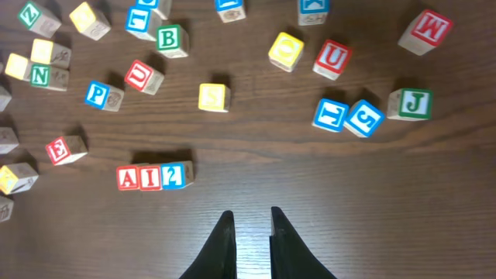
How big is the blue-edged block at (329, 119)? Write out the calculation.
True size: about 3.2 cm
Edge pixels: (326, 130), (335, 101)
Size in pixels = sqrt((335 - 326)^2 + (130 - 101)^2) = 30 px
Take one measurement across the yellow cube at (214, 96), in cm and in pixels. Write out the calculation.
True size: about 3.2 cm
Edge pixels: (214, 84), (214, 111)
Size in pixels = 111 - 84 = 27 px
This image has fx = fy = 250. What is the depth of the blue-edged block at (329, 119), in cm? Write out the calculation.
Depth = focal length * true size / size in pixels = 250 * 3.2 / 30 = 26.7 cm
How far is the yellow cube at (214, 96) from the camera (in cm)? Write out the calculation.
Depth = focal length * true size / size in pixels = 250 * 3.2 / 27 = 29.6 cm
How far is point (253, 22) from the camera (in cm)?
31.5
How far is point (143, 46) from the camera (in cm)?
34.1
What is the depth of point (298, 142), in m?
0.307
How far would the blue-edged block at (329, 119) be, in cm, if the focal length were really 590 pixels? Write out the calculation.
Depth = focal length * true size / size in pixels = 590 * 3.2 / 30 = 62.9 cm
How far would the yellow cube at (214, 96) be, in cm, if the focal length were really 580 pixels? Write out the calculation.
Depth = focal length * true size / size in pixels = 580 * 3.2 / 27 = 68.7 cm
